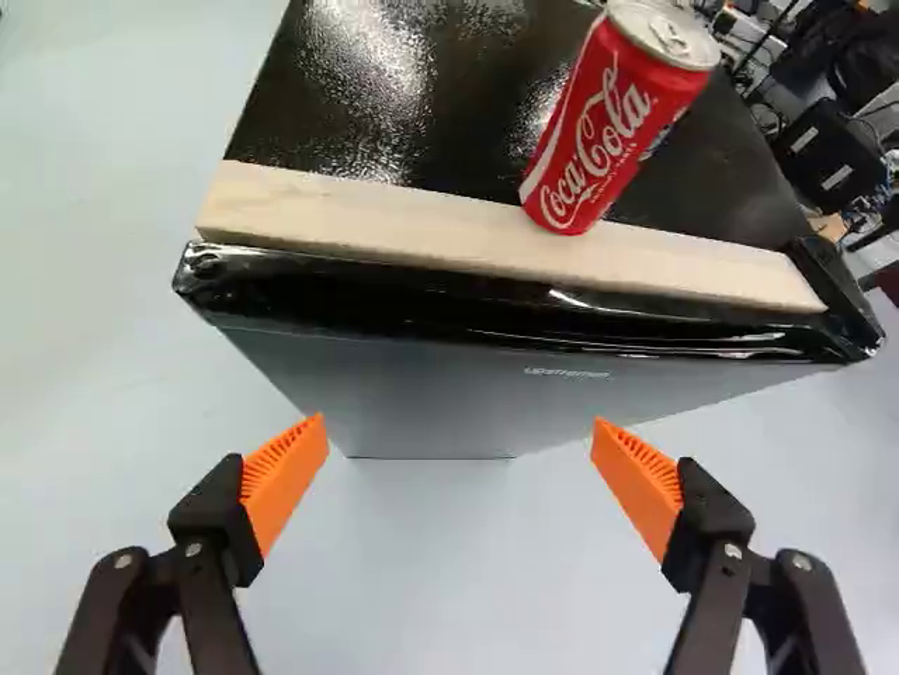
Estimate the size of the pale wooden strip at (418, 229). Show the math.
True span ≈ 43.3 cm
Edges: (205, 199), (809, 286)
Apparent span = √((809 - 205)² + (286 - 199)²) = 610 px
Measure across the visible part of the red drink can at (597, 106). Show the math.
True span ≈ 5.4 cm
Edges: (567, 82), (652, 149)
Apparent span = √((652 - 567)² + (149 - 82)²) = 108 px
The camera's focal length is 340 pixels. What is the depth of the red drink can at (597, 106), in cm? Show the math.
Depth = focal length · true span / apparent span = 340 · 5.4 / 108 = 17.0 cm
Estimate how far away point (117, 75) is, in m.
1.17
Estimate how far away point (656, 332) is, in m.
0.23
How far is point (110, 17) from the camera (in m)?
1.29
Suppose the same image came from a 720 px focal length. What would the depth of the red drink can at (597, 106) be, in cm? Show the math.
Depth = focal length · true span / apparent span = 720 · 5.4 / 108 = 36.0 cm
